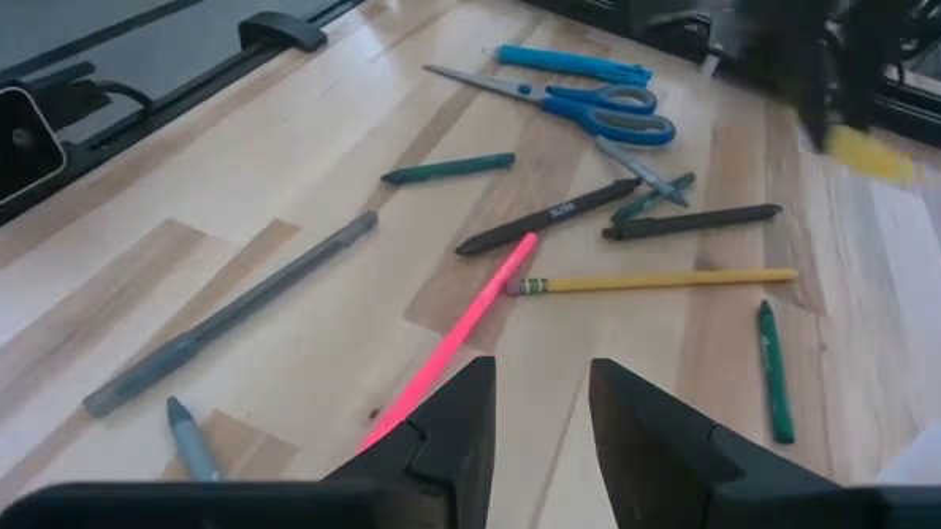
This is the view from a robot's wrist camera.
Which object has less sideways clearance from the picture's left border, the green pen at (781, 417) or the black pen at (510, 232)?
The black pen
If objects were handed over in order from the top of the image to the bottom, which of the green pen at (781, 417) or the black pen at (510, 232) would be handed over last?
The green pen
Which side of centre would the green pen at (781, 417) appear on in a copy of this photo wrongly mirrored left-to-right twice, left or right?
Right
